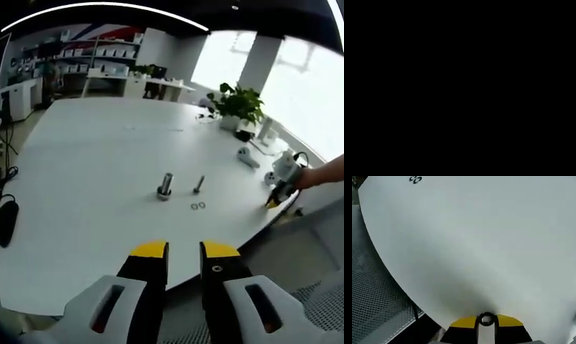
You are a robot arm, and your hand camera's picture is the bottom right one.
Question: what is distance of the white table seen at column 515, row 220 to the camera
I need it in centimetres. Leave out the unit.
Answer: 13

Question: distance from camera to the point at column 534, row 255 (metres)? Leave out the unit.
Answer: 0.12

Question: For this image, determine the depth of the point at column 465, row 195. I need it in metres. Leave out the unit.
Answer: 0.14

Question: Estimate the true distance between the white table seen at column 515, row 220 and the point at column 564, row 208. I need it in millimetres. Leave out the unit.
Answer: 113

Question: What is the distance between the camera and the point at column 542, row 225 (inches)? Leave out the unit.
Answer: 5

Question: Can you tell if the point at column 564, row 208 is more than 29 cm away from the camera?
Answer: no

